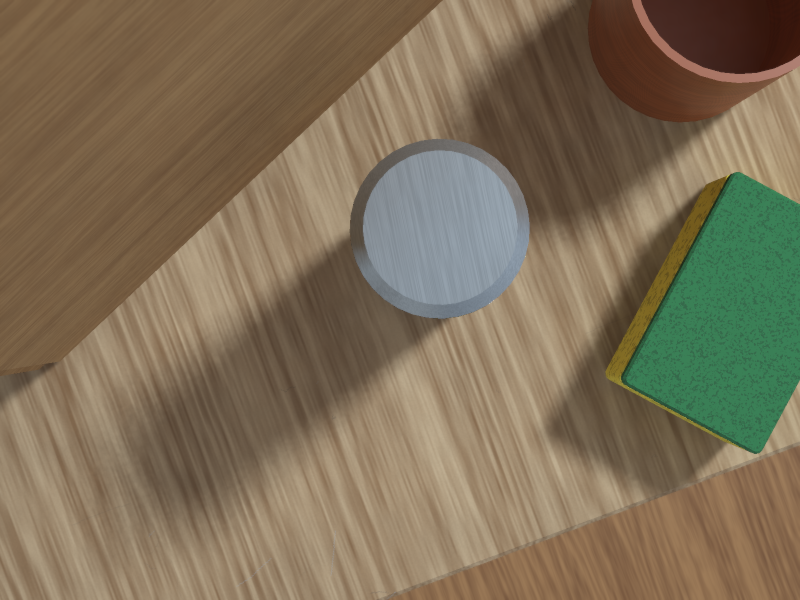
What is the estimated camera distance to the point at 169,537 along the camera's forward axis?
0.455 meters

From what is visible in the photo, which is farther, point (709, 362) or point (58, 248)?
point (709, 362)

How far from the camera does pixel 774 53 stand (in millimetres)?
438

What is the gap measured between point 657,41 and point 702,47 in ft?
0.280

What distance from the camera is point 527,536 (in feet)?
1.491

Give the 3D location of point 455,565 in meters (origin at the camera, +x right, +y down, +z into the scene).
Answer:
(0.023, 0.109, 0.454)

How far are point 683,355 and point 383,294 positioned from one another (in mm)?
146

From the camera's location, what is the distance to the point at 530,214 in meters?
0.456

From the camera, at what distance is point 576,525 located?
455mm

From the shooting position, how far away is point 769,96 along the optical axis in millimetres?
456

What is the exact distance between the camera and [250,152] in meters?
0.411

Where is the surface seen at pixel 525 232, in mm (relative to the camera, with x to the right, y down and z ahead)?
(37, -20, 324)

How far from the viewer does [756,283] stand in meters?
0.416

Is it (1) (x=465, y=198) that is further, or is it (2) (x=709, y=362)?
(2) (x=709, y=362)

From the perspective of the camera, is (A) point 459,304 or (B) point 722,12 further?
(B) point 722,12

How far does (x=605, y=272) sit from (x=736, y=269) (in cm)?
5.7

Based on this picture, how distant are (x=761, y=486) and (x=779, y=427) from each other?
0.747 metres
